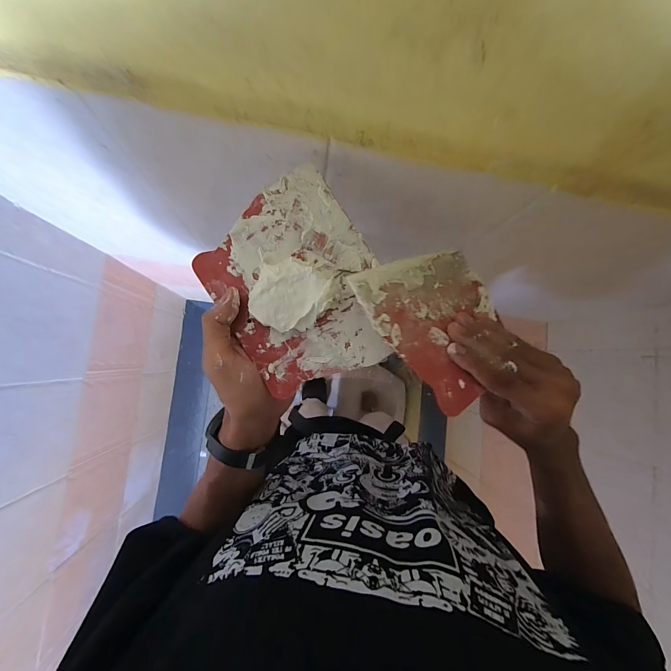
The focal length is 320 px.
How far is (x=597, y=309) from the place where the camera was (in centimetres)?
67.5

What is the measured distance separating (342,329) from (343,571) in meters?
0.18

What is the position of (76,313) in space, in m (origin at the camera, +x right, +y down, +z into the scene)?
(-0.527, -0.045, 0.648)

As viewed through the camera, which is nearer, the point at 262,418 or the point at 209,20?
the point at 209,20

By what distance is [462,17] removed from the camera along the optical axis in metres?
0.17

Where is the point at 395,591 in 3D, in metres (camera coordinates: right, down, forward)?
(0.041, 0.174, 0.216)

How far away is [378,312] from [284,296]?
74 mm

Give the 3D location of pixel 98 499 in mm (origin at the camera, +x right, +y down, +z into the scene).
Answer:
(-591, 408, 792)

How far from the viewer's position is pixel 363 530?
0.27 meters

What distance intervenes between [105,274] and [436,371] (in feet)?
2.57

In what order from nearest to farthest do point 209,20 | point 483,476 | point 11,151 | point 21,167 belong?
point 209,20
point 11,151
point 21,167
point 483,476

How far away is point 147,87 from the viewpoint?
0.796ft

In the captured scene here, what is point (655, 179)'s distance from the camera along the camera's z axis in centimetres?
26.5

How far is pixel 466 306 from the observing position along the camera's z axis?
12.19 inches

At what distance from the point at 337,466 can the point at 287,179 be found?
1.038ft

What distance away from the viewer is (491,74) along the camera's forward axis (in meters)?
0.20

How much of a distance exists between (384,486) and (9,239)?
658mm

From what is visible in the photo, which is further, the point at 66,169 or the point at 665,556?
the point at 665,556

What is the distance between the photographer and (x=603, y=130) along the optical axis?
0.751 feet

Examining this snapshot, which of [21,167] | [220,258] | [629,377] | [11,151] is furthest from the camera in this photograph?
[629,377]

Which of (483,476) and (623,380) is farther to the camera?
(483,476)

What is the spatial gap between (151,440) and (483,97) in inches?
48.03

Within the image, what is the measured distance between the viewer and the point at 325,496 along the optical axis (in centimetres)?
32.0
